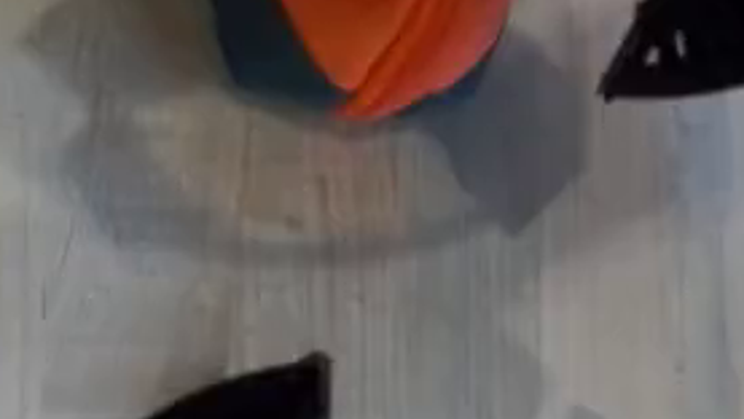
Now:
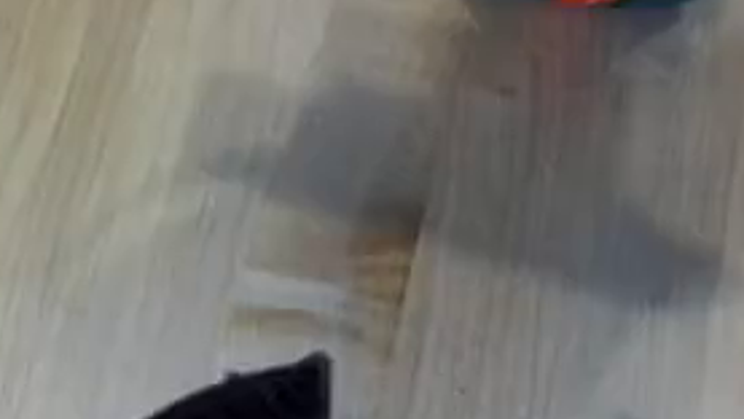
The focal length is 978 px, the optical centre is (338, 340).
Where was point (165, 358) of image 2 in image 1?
out of view
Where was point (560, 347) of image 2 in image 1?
out of view
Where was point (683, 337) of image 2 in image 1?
out of view
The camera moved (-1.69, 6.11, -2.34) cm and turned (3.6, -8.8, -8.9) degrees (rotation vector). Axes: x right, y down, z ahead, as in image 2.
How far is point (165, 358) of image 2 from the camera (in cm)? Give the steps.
In image 1: out of view, so can't triangulate
Depth ≈ 25.9 cm
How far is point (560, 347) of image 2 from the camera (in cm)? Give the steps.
In image 1: out of view, so can't triangulate
Depth ≈ 27.8 cm
